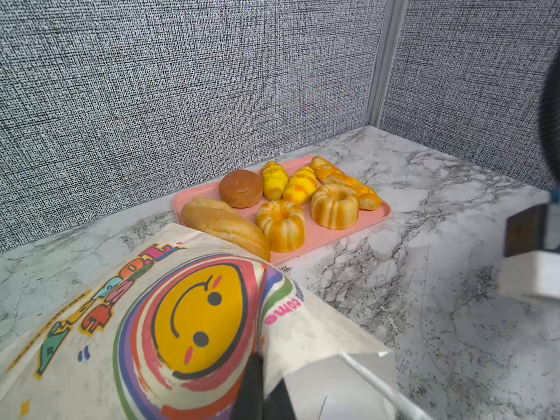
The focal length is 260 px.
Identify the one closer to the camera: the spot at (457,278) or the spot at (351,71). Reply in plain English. Closer: the spot at (457,278)
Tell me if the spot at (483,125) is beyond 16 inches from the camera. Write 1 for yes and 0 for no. 1
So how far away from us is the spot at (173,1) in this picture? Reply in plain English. I'd estimate 18.2 inches.
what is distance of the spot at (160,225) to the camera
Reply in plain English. Looks like 18.9 inches.
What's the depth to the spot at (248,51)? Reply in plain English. 22.9 inches.
